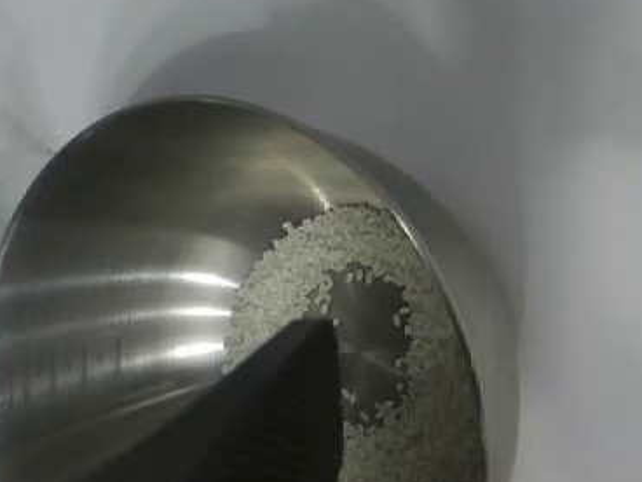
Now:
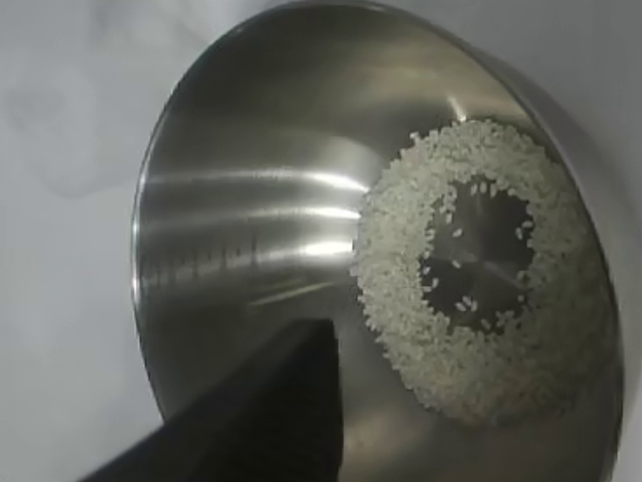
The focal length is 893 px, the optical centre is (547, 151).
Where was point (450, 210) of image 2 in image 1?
[326, 300]
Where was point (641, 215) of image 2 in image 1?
[514, 295]
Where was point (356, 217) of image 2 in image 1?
[227, 314]
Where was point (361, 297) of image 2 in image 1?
hidden
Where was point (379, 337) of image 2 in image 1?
hidden
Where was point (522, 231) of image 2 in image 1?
[399, 318]
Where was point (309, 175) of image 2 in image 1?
[175, 275]
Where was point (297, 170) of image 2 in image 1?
[161, 270]
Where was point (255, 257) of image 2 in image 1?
[119, 363]
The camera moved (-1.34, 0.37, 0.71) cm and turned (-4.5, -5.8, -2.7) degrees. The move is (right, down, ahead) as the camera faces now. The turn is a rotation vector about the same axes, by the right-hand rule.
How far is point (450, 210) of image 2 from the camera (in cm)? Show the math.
Match in image 1: (326, 300)
Lens distortion: small
With the camera's turn undone = (326, 300) rotated by (4.5, 5.8, 2.7) degrees = (417, 218)
Parallax in x = 417 - 450 = -33 px
Pixels from centre = 417 - 547 = -130 px
Depth = (focal length · move right - pixels from centre · move ahead) / parallax = (893 · (-1.34) - (-130) · 0.71) / (-33) = (-1196.62 - (-92.3)) / (-33) = -1104.32 / (-33) = 33.5 cm
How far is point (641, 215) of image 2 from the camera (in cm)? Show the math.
Match in image 1: (514, 295)
Lens distortion: small
With the camera's turn undone = (514, 295) rotated by (4.5, 5.8, 2.7) degrees = (599, 224)
Parallax in x = 599 - 641 = -42 px
Pixels from centre = 599 - 547 = 52 px
Depth = (focal length · move right - pixels from centre · move ahead) / parallax = (893 · (-1.34) - 52 · 0.71) / (-42) = (-1196.62 - 36.92) / (-42) = -1233.54 / (-42) = 29.4 cm
